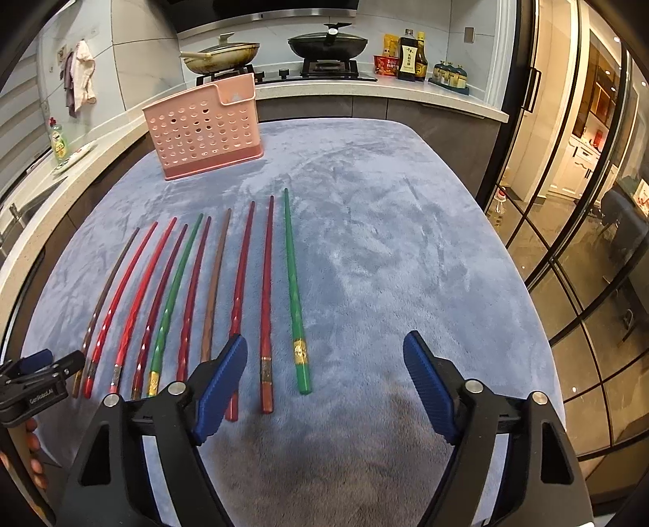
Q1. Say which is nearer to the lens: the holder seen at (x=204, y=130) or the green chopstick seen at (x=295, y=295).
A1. In this photo, of the holder seen at (x=204, y=130) and the green chopstick seen at (x=295, y=295), the one closer to the camera is the green chopstick.

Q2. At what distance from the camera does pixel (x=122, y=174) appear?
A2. Pixel (x=122, y=174) appears at a camera distance of 19.0 in.

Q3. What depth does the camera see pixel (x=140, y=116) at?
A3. In camera coordinates, pixel (x=140, y=116) has a depth of 24.0 in.

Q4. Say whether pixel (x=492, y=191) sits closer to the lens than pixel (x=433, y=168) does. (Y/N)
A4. N

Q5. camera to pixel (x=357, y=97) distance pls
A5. The range from the camera to pixel (x=357, y=97) is 26.2 in.

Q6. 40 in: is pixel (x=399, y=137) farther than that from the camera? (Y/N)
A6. N

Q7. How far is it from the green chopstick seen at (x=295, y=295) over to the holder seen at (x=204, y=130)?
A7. distance from the green chopstick seen at (x=295, y=295) to the holder seen at (x=204, y=130) is roughly 12.1 in

